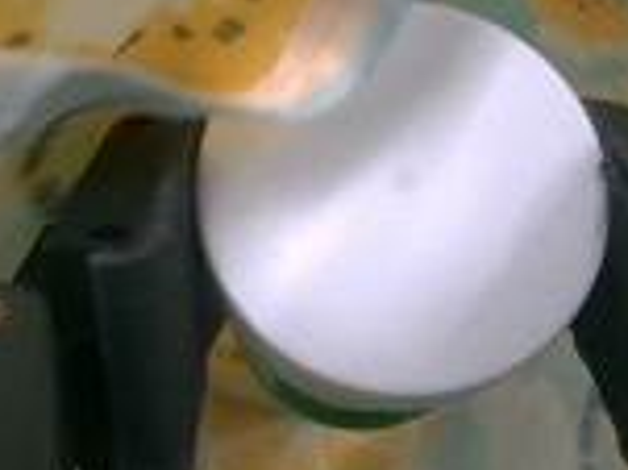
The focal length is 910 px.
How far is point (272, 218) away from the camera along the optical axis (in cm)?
8.2

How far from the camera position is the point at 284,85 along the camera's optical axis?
86mm

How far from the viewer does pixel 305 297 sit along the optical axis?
0.257 ft

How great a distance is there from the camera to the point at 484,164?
0.277 feet

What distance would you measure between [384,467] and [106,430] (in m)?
0.11

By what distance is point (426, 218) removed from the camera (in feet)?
0.27

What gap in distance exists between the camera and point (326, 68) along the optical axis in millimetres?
85

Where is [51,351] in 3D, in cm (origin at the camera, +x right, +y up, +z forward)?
(-2.0, -0.9, 7.0)

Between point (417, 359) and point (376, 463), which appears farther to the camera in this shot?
point (376, 463)

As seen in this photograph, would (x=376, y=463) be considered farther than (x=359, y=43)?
Yes

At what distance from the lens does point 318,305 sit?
7.8 centimetres

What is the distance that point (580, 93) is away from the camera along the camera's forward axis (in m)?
0.21

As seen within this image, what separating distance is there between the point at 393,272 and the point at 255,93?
2.2cm

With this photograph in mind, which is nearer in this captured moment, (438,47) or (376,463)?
(438,47)

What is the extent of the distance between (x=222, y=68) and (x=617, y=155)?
4.0 centimetres

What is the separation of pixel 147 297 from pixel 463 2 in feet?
0.55

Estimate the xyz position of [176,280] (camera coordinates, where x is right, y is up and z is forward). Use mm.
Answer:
(-12, -4, 80)

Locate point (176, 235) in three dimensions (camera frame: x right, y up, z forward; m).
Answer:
(-0.012, 0.000, 0.081)

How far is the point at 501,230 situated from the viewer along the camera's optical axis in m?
0.08
